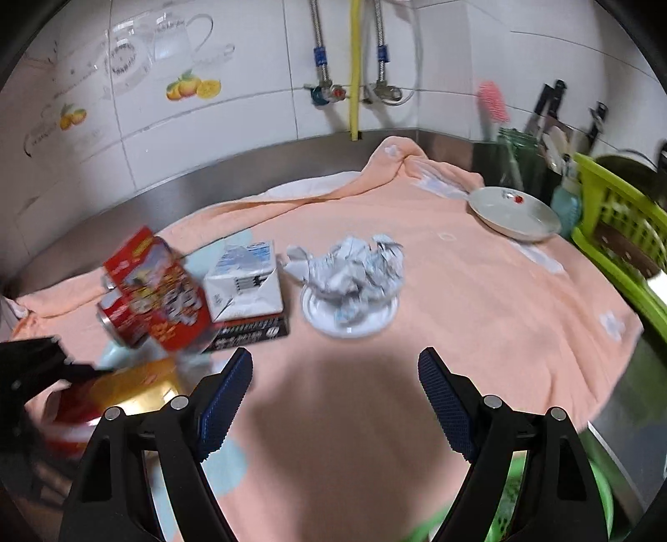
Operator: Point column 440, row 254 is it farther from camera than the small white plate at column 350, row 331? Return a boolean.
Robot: True
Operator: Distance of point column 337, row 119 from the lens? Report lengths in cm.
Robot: Looks like 45.9 cm.
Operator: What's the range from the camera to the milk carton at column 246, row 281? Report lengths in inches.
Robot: I'd estimate 8.0 in.
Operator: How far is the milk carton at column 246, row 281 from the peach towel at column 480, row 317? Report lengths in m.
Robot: About 0.224 m apart.
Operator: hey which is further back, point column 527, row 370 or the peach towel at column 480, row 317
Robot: The peach towel at column 480, row 317 is further away.
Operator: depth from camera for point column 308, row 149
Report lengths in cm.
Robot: Approximately 45.2 cm.
